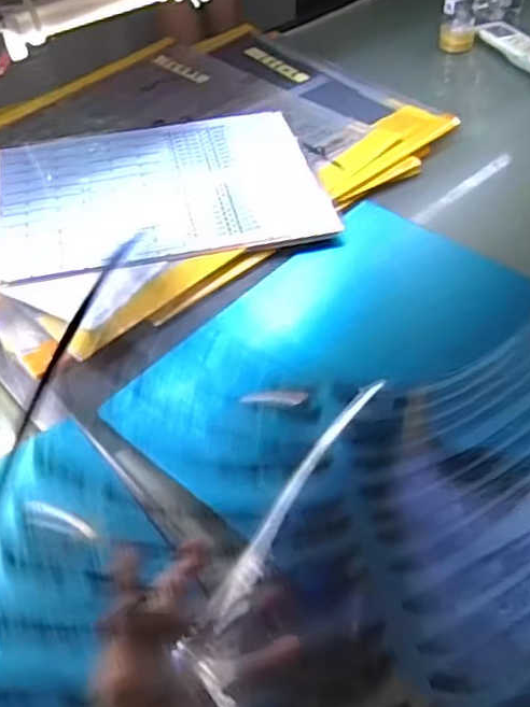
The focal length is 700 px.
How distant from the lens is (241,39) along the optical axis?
3.442 feet

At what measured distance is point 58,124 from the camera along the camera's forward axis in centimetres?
93.4

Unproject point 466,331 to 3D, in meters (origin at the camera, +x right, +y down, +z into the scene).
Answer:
(0.181, -0.020, 0.630)

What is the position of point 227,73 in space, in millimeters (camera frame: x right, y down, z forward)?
(-53, -403, 992)

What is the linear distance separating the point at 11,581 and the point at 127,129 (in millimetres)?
673

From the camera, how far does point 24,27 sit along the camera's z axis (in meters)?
0.531

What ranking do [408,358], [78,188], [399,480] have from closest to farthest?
[399,480], [408,358], [78,188]

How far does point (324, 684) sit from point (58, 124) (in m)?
0.825

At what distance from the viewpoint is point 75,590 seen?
0.395 metres

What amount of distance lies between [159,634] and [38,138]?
2.398 feet

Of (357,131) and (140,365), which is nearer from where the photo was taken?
(140,365)

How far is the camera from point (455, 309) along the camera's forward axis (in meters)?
0.659

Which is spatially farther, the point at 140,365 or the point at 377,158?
the point at 377,158

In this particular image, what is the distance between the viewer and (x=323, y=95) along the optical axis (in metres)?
0.966

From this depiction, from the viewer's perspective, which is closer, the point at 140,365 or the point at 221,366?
the point at 221,366

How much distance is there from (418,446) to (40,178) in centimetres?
58.1

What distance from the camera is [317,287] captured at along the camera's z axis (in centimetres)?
72.6

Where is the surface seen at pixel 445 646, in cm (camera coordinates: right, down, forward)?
(7.7, 12.5, 30.4)

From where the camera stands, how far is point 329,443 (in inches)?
21.31

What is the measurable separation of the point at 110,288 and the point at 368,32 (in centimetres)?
66.7

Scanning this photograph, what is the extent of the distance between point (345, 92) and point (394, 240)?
1.072 feet

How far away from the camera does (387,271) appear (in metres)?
0.728

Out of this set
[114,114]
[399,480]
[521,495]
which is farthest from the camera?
[114,114]
